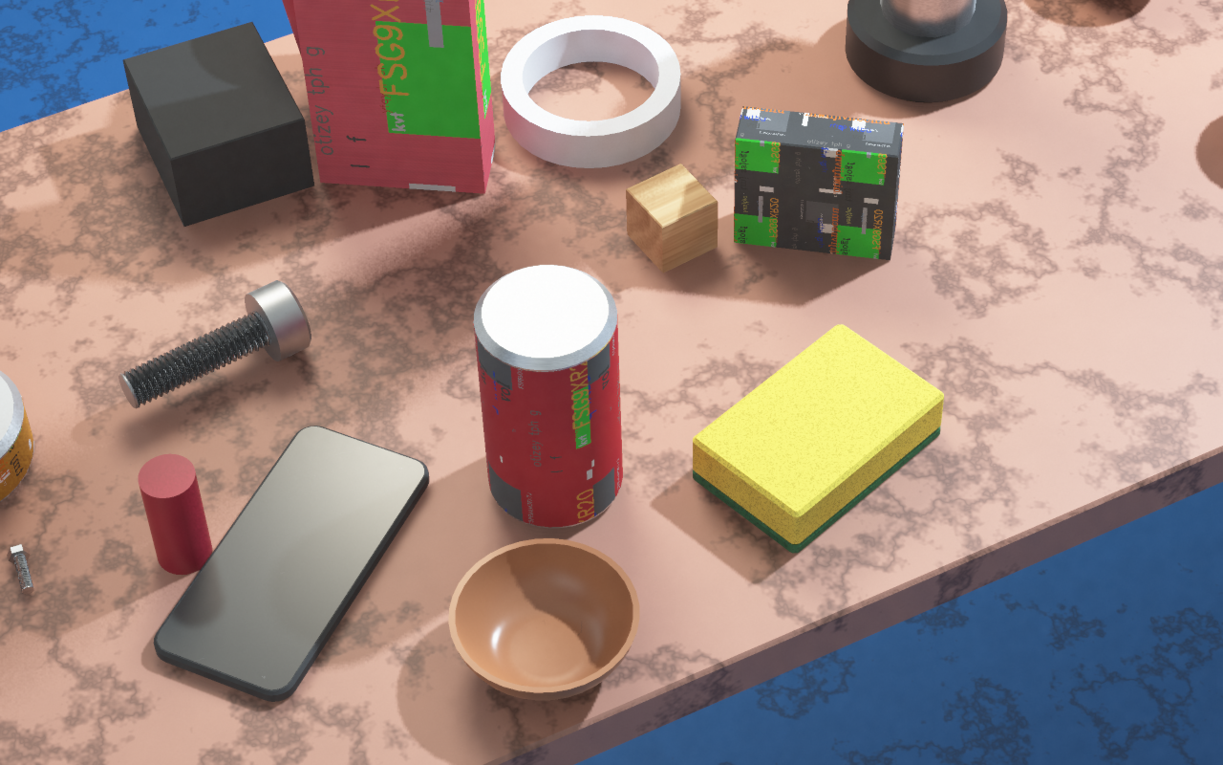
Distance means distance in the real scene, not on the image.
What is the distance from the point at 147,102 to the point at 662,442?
1.124ft

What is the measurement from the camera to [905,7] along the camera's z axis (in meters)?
1.443

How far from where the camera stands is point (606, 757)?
190.7 centimetres

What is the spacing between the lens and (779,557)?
4.129 feet

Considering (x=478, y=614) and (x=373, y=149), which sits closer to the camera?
(x=478, y=614)

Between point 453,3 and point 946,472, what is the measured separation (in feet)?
1.120

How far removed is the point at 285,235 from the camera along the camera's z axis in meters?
1.412

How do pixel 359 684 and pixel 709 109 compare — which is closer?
pixel 359 684

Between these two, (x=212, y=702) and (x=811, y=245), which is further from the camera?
(x=811, y=245)

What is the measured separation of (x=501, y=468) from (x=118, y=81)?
1.263 meters

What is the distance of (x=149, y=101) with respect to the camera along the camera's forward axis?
1410mm

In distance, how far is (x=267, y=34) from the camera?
2.446 meters

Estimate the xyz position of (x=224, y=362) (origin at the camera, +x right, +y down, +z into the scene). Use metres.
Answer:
(-0.195, -0.010, 1.327)

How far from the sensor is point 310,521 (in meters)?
1.270

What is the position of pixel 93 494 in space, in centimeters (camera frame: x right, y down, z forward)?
(-25.5, 5.5, 129.5)

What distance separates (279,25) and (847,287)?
1197 millimetres

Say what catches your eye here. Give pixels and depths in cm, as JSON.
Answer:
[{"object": "phone", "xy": [291, 563], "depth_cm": 125.3}]

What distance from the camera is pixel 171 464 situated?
1.231 meters
